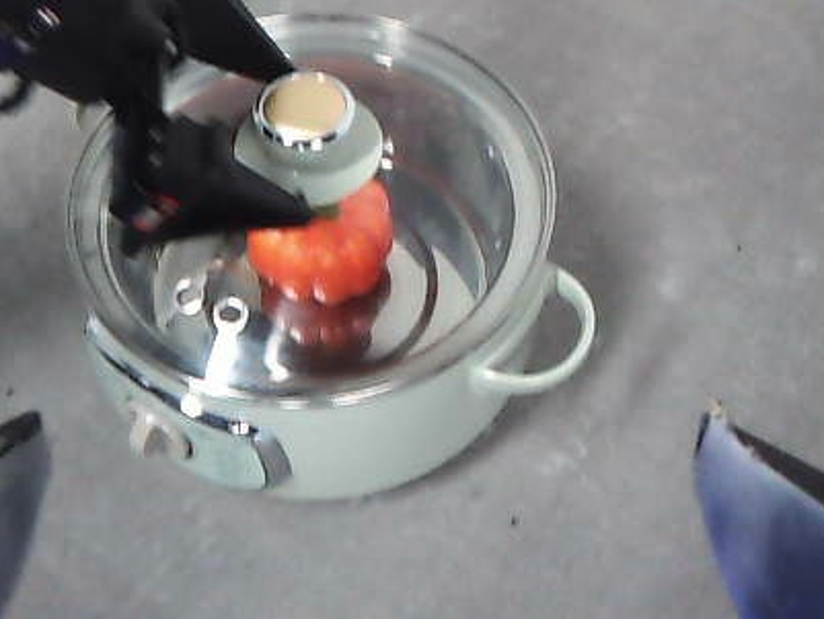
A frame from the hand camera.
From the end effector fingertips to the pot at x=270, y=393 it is 26.8 centimeters.
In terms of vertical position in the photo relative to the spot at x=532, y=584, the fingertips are further up.
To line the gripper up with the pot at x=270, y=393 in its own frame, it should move 4.4 centimeters to the left and 12.5 centimeters down.
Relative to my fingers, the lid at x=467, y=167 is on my right.
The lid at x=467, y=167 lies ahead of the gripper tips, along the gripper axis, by 38.7 centimeters.
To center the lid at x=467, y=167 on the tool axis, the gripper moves 5.2 centimeters to the right and 6.8 centimeters down.
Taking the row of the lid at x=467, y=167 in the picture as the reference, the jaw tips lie below it.
